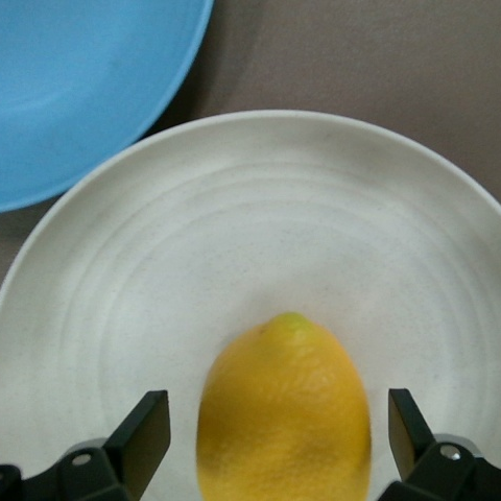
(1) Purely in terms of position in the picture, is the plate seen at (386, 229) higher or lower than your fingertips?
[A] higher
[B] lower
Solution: [A]
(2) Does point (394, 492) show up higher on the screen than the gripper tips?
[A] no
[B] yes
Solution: [A]
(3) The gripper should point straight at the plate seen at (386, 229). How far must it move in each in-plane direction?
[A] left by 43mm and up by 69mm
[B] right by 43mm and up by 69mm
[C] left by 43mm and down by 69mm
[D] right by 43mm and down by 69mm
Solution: [B]
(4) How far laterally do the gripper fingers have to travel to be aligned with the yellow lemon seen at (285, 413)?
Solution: right by 4mm
